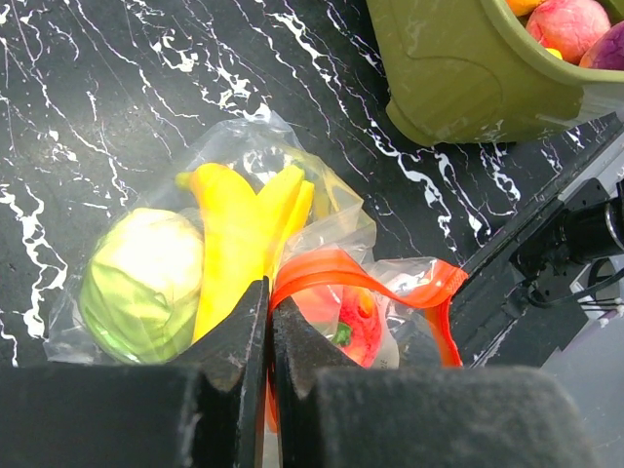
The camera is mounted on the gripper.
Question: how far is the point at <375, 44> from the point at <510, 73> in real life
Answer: Roughly 19.2 centimetres.

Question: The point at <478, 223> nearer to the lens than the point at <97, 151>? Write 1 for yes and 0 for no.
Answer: 0

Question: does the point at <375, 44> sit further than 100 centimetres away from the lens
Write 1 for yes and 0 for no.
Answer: 0

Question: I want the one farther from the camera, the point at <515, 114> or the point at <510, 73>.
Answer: Probably the point at <515, 114>.

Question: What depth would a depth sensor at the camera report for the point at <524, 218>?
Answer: Close to 51.0 centimetres.

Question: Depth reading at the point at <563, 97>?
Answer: Maybe 35.9 centimetres.

